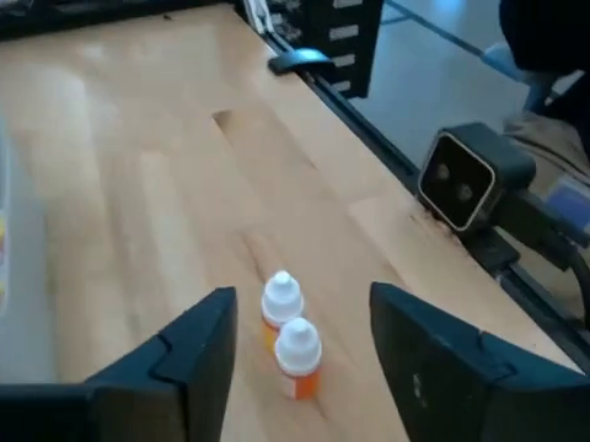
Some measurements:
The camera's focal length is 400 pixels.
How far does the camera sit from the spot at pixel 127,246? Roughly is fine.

Around 22 centimeters.

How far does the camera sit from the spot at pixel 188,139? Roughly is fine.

Around 30 centimeters.

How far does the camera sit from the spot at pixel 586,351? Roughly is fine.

Around 19 centimeters.

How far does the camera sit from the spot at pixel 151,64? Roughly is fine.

Around 39 centimeters.

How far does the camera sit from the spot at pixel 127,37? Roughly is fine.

Around 43 centimeters.

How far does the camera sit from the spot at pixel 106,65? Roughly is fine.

Around 38 centimeters.

